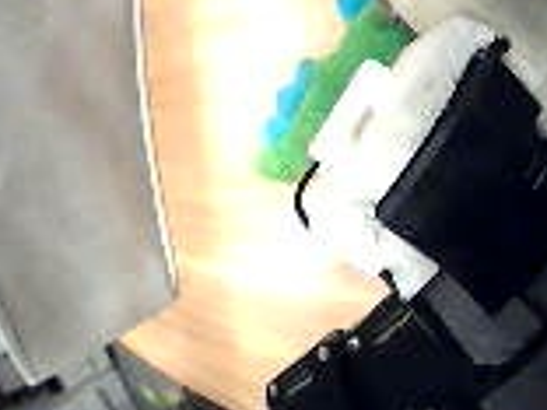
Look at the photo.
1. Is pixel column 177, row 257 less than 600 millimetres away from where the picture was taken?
yes
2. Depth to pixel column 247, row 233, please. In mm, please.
approx. 193 millimetres
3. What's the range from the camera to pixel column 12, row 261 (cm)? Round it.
approx. 12 centimetres
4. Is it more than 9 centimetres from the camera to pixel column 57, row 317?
yes
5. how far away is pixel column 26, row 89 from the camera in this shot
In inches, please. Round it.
approx. 5 inches
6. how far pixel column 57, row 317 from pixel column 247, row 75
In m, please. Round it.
approx. 0.22 metres
